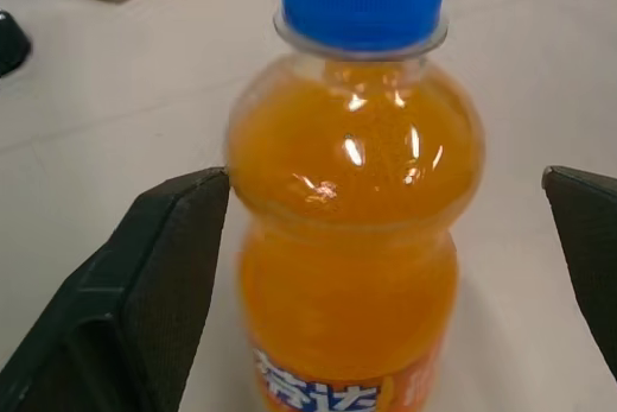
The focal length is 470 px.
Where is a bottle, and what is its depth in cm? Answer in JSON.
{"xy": [355, 141], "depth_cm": 8.3}
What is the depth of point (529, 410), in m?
0.154
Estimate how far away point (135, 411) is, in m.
0.065
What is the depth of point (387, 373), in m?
0.113
